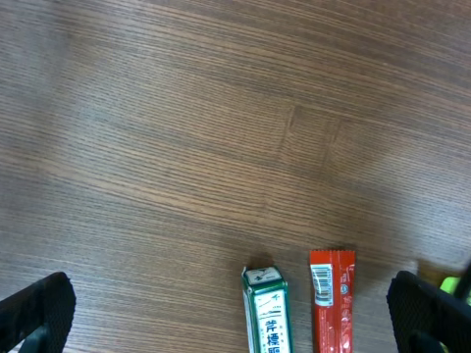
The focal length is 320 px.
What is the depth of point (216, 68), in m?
0.23
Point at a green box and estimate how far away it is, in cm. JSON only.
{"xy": [266, 293], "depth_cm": 22.2}
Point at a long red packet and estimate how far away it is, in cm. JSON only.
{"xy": [332, 263], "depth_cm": 24.7}
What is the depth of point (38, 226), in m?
0.23
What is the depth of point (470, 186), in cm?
26.1
